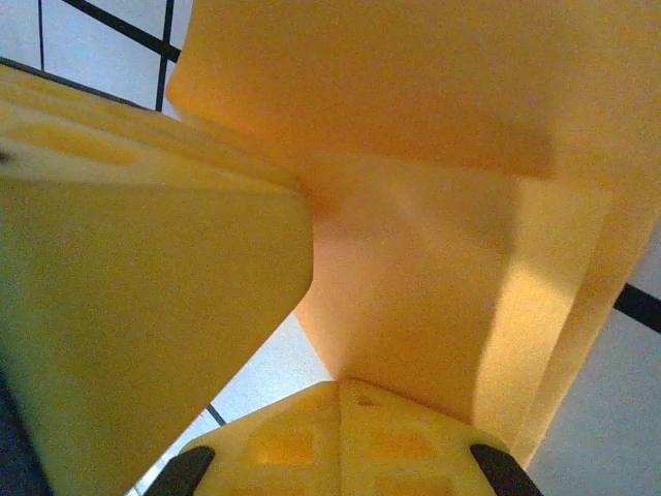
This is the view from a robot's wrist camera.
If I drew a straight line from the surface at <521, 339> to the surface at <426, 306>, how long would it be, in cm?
The distance is about 1.7 cm.
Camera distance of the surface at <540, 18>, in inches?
Its depth is about 2.2 in.
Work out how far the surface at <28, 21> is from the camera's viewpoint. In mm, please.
It's about 179 mm away.
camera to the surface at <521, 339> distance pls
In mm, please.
Looks like 65 mm.
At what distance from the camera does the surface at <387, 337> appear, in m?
It's 0.082 m away.
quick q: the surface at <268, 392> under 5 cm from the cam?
No
